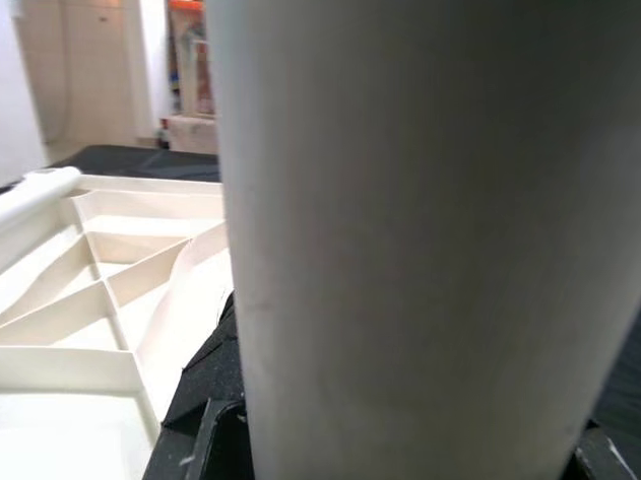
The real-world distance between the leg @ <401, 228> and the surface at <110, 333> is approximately 27 centimetres.
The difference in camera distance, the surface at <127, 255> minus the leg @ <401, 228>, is 30 centimetres.
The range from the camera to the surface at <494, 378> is 5 centimetres.
